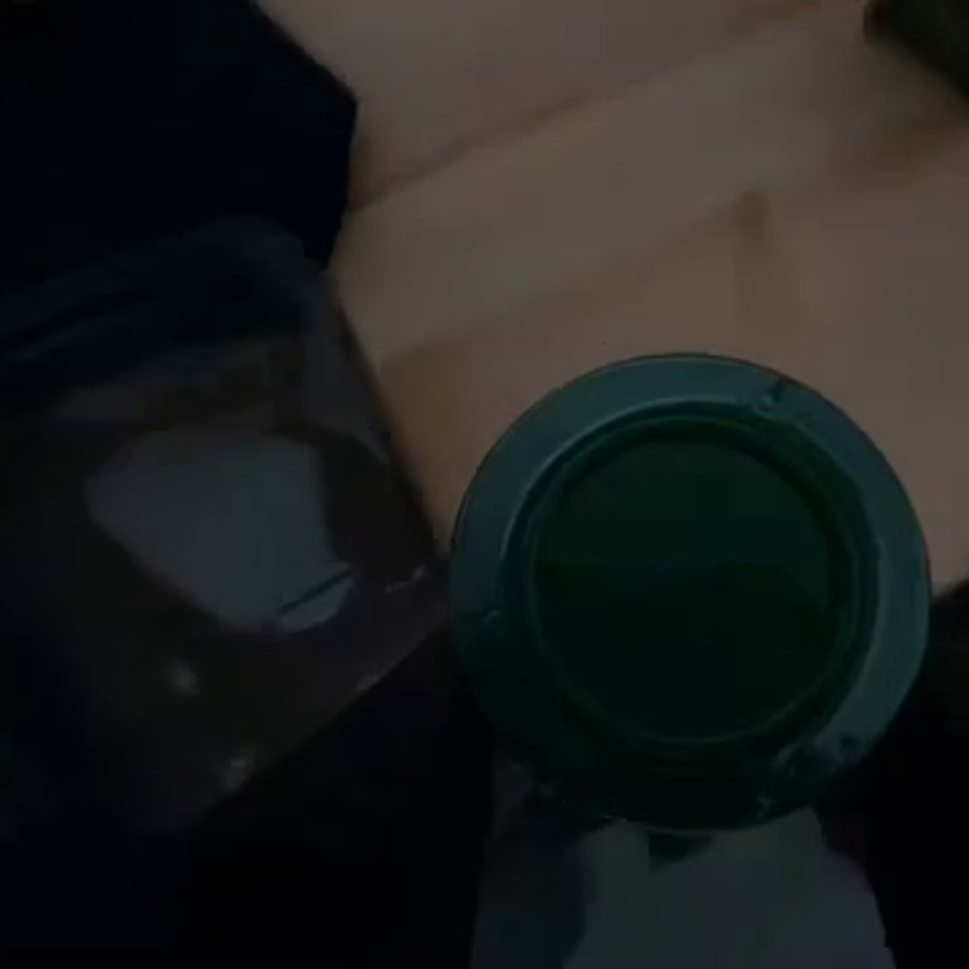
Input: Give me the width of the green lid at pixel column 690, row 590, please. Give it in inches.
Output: About 1.8 inches across.
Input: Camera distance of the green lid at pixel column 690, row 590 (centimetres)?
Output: Looks like 8.1 centimetres.
